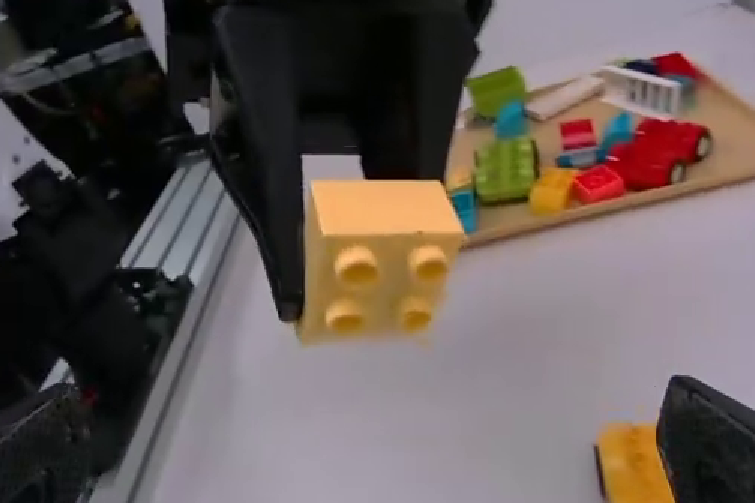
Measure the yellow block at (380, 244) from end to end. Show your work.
Actual size ≈ 3.6 cm
Edges: (380, 180), (380, 337)
Size in the image = 337 − 180 = 157 px
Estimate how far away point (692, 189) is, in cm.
49.1
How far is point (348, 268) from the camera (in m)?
0.124
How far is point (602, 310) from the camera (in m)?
0.422
